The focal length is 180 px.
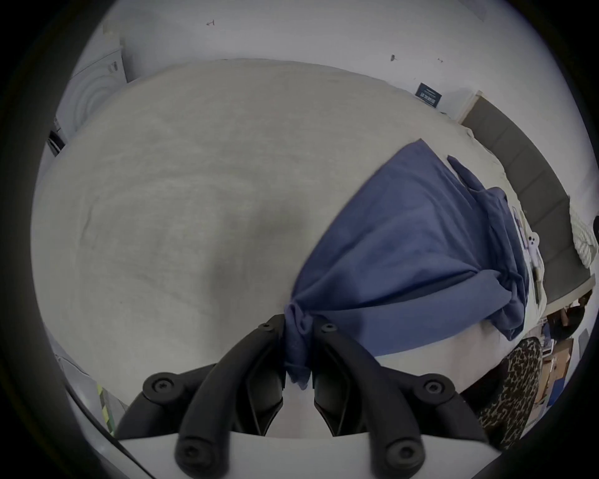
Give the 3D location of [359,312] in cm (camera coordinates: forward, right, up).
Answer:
(11.4, 4.2, -5.1)

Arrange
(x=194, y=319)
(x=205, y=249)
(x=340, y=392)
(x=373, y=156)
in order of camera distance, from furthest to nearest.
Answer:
(x=373, y=156) > (x=205, y=249) > (x=194, y=319) > (x=340, y=392)

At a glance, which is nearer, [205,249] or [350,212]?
[205,249]

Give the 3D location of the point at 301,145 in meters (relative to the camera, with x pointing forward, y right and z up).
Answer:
(0.193, 0.001, 0.113)

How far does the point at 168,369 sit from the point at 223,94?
1.346 feet

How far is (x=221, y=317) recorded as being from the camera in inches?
4.23

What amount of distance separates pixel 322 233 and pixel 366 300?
6.5 cm

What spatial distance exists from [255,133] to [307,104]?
0.138m

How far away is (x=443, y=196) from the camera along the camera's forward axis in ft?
0.632

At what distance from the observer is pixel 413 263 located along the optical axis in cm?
14.0

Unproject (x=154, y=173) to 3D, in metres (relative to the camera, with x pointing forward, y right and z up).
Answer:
(0.146, -0.165, 0.075)

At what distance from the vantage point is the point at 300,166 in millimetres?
177

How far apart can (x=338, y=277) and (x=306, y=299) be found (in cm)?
2.8

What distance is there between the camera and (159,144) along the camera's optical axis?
16.7 centimetres

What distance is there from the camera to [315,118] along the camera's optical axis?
9.02 inches

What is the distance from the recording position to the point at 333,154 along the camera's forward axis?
195mm

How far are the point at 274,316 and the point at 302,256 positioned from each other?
5.3 centimetres

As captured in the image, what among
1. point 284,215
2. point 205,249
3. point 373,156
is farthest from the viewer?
point 373,156

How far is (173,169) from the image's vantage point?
0.151m

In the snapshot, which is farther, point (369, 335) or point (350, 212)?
point (350, 212)

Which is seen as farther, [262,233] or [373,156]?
[373,156]

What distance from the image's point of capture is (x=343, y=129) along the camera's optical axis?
227 mm

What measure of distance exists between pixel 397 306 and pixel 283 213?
120 millimetres
